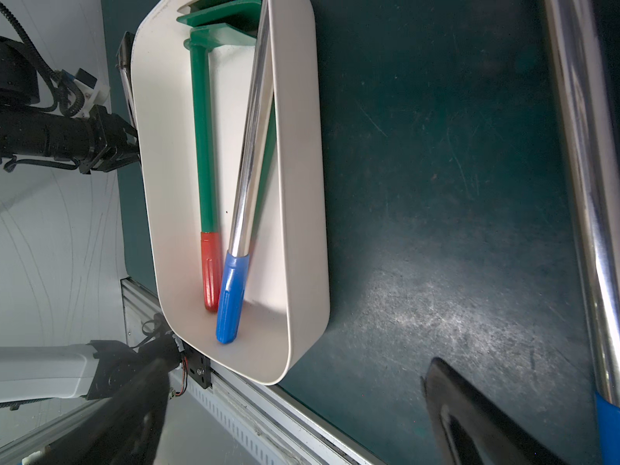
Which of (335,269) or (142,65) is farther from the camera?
(142,65)

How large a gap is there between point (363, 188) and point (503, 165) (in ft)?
0.33

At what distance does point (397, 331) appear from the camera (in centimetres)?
24.4

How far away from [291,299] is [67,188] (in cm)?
62.2

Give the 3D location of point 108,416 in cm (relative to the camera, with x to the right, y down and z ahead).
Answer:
(-5.2, 4.4, 6.4)

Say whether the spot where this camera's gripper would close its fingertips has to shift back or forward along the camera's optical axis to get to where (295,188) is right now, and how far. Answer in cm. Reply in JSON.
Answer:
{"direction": "forward", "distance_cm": 11.6}

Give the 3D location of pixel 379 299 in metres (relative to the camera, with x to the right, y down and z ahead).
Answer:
(0.064, 0.058, 0.250)

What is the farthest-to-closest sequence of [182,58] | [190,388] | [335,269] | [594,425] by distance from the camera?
[190,388]
[182,58]
[335,269]
[594,425]

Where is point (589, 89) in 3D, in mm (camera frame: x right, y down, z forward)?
(158, -76, 157)

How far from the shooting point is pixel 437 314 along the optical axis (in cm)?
22.2

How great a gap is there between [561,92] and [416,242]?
4.77 inches

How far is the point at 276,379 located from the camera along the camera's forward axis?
0.24 meters

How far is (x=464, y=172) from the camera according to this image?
199 mm

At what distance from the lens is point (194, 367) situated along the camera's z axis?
457 mm

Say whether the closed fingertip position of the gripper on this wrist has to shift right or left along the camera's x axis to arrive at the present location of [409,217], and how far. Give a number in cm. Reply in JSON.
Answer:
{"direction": "right", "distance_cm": 8.9}

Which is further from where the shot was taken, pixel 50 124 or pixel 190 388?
pixel 190 388

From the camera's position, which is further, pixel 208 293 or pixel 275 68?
pixel 208 293

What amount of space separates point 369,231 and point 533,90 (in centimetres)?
14.0

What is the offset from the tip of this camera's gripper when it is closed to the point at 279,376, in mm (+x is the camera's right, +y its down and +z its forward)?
(-22, 76, 147)

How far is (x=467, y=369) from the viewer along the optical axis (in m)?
0.21

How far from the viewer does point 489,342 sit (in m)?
0.20

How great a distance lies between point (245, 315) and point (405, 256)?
222 mm

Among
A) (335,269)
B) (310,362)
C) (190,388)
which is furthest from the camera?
(190,388)

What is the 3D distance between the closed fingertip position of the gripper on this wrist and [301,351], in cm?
14.7

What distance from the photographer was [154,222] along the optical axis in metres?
0.34

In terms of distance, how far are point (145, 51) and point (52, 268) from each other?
506mm

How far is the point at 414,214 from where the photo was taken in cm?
22.3
